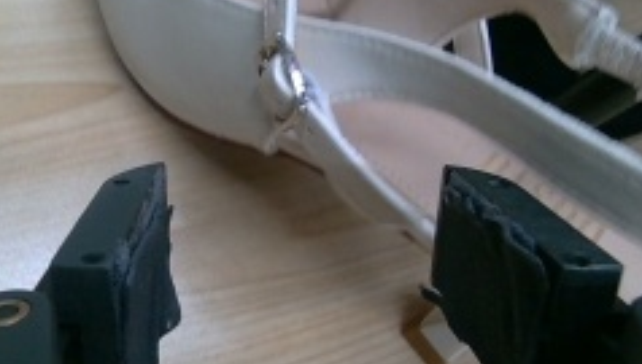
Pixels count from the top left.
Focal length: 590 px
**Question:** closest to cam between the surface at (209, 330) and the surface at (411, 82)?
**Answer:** That would be the surface at (411, 82).

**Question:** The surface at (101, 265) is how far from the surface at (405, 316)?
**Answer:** That's roughly 4.7 in.

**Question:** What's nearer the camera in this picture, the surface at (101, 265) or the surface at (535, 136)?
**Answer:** Pretty sure it's the surface at (101, 265).

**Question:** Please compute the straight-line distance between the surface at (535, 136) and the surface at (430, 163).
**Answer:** ~4.0 in

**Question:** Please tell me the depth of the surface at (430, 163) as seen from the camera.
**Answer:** 8.0 in or so.

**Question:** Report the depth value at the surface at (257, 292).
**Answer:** 6.2 in, roughly.

